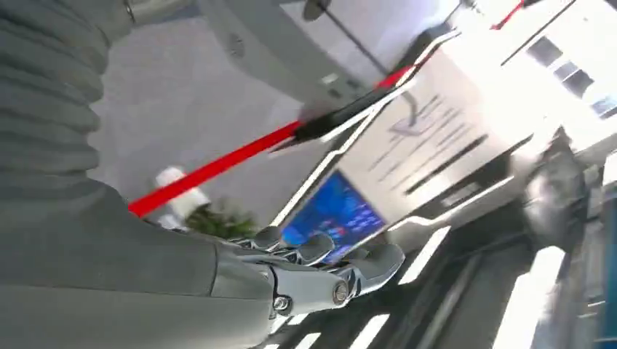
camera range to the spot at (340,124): 97.5 cm
